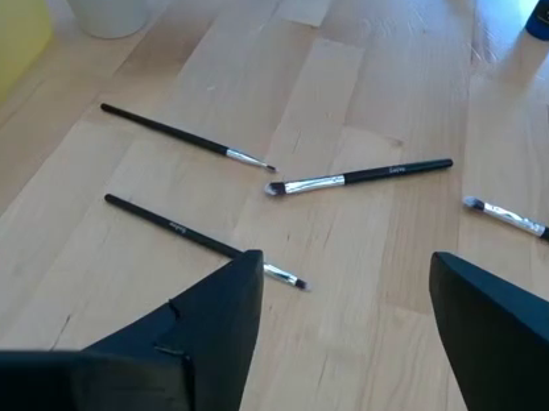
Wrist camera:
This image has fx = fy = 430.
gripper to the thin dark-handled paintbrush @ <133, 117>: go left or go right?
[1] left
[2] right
[1] left
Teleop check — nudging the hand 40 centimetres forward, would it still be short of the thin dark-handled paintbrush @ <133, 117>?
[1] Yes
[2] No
[2] No
